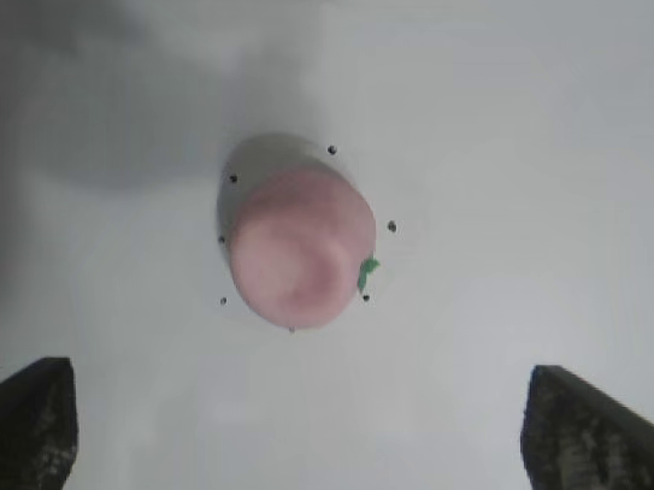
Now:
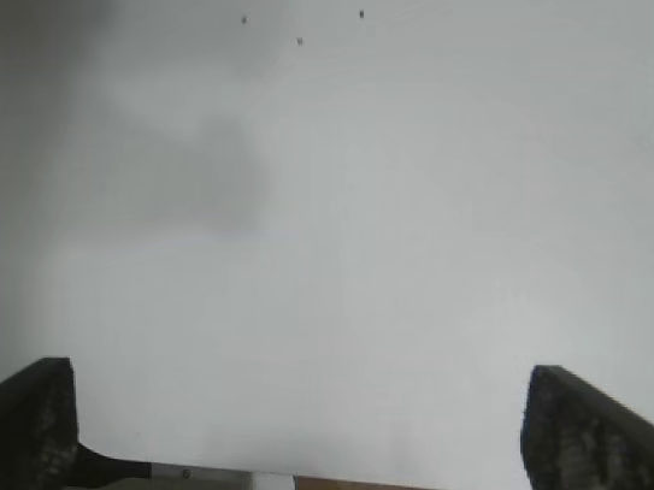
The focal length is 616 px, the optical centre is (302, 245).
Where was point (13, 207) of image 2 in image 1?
out of view
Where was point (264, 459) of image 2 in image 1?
out of view
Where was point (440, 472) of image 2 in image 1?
out of view
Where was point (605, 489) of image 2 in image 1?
on the gripper
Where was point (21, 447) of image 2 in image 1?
on the gripper
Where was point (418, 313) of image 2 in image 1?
out of view
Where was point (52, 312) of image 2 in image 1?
out of view
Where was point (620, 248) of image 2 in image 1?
out of view
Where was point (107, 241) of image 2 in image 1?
out of view
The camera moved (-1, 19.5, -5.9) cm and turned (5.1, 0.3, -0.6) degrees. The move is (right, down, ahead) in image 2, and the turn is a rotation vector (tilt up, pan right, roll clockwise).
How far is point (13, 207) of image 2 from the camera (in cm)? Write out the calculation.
Same point in image 1: out of view, so can't triangulate
Depth by eye ≈ 36.0 cm
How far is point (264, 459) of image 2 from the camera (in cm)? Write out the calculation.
Same point in image 1: out of view, so can't triangulate
Depth by eye ≈ 35.5 cm
